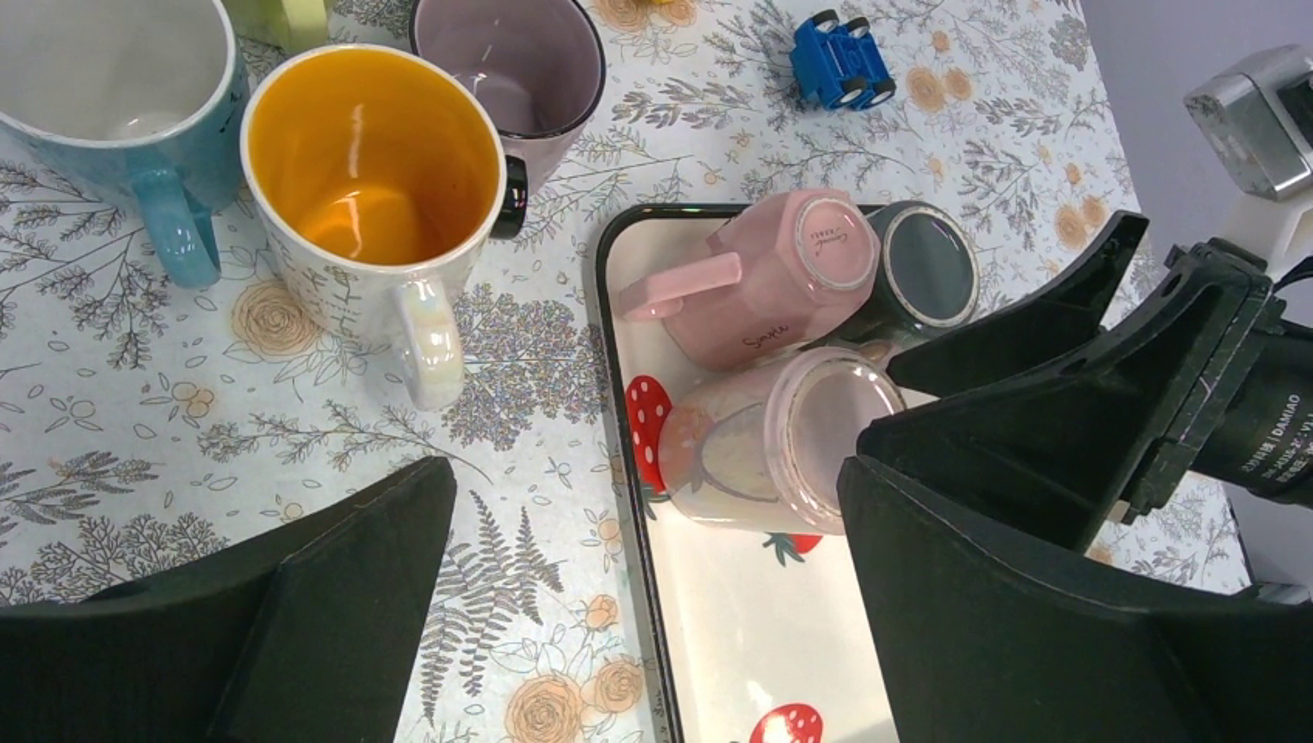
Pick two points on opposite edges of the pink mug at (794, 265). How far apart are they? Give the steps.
True size ≈ 12.3 cm
Opposite edges: (677, 342), (865, 220)
Size in the image = sqrt((865 - 677)^2 + (342 - 220)^2) = 224 px
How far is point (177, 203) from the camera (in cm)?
23.5
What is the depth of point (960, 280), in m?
0.38
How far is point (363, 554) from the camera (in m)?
0.10
